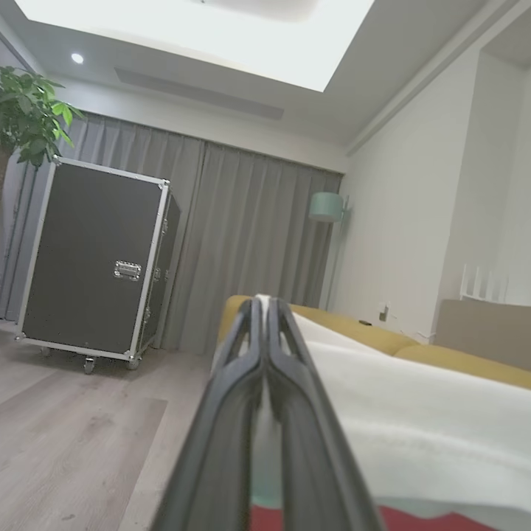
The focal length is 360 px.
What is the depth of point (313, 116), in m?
3.218
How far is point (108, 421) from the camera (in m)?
1.667
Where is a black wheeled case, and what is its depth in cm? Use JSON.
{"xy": [98, 273], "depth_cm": 222.4}
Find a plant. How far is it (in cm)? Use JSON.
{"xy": [9, 118], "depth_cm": 240.4}
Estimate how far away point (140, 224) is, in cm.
225.5
